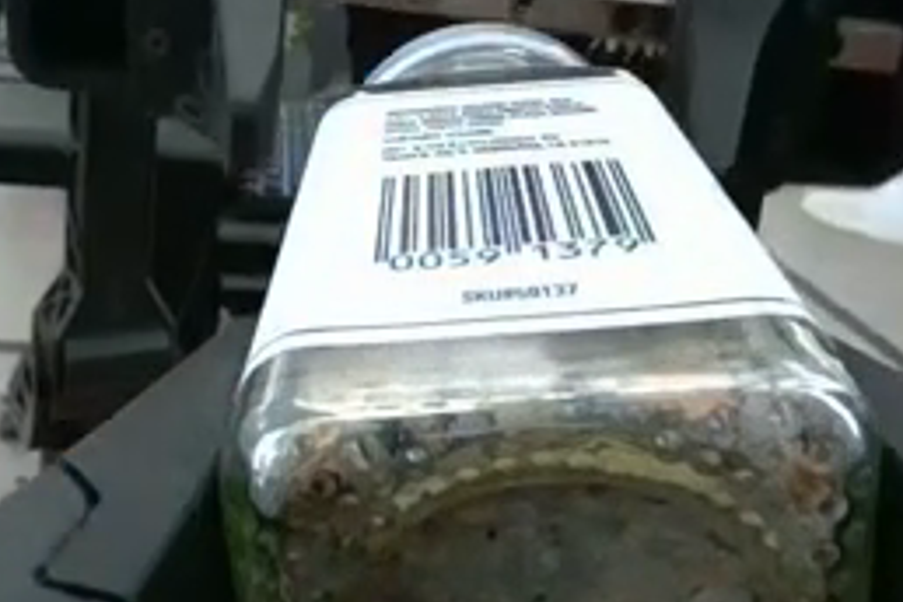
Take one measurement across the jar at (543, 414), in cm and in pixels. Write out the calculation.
True span ≈ 4.2 cm
Opposite edges: (239, 414), (869, 414)
Span in pixels = 869 - 239 = 630 px
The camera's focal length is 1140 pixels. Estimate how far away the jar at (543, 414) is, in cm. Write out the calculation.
Depth = focal length * true span / span in pixels = 1140 * 4.2 / 630 = 7.6 cm
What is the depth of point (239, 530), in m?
0.076
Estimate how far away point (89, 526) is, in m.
0.067
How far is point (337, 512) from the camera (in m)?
0.074
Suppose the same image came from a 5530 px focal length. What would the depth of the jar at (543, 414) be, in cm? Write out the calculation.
Depth = focal length * true span / span in pixels = 5530 * 4.2 / 630 = 36.9 cm
